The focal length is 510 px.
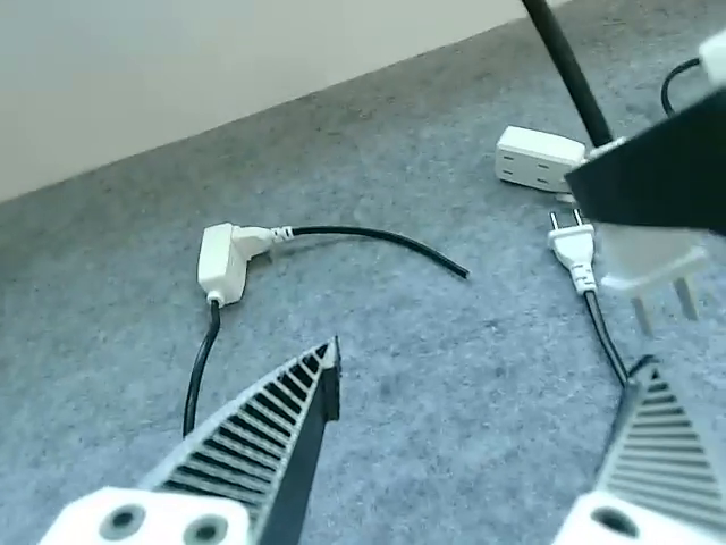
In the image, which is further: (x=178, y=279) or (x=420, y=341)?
(x=178, y=279)

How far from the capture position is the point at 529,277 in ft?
0.915

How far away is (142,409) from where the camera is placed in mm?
294

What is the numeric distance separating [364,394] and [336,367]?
14.8 cm

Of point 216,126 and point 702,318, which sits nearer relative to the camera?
point 702,318

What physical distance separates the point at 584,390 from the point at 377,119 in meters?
0.266

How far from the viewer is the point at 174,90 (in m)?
0.452

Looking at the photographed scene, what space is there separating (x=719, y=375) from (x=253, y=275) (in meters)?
0.258

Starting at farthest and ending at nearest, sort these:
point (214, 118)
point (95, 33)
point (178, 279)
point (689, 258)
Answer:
point (214, 118), point (95, 33), point (178, 279), point (689, 258)

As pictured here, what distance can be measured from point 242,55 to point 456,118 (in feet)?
0.643

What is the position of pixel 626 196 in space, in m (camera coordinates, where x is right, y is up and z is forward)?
(0.056, 0.016, 0.108)

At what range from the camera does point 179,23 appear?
41.6 cm

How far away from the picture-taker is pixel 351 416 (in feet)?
0.841

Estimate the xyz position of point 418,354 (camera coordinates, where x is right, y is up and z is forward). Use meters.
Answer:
(0.029, -0.042, 0.268)

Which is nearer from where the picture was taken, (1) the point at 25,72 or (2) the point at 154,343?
(2) the point at 154,343

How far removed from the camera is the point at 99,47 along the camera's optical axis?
1.372 feet

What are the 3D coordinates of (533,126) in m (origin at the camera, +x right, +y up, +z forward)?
(0.118, 0.102, 0.355)

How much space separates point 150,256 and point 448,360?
0.792 ft

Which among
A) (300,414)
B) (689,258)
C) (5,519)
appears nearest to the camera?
(300,414)

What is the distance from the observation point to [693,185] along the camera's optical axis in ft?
0.312

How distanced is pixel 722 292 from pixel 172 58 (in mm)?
426

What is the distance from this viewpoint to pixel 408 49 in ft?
1.498

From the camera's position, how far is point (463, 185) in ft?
1.106
